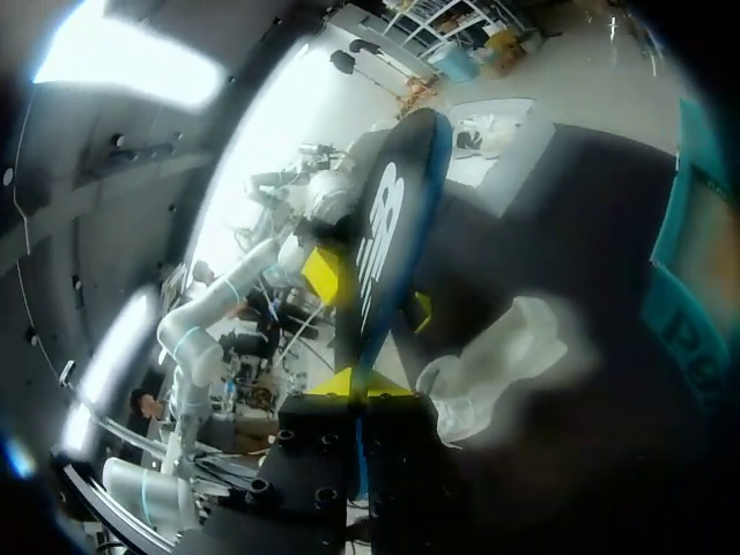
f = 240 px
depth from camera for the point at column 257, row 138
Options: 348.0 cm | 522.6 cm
348.0 cm
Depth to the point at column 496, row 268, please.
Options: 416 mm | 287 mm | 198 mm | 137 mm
416 mm
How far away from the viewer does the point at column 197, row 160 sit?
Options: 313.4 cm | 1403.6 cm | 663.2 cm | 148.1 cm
313.4 cm
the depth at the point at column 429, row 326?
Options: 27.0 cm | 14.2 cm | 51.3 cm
51.3 cm
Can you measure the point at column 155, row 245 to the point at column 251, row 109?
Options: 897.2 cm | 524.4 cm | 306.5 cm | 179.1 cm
306.5 cm
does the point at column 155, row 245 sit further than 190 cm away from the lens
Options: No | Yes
Yes
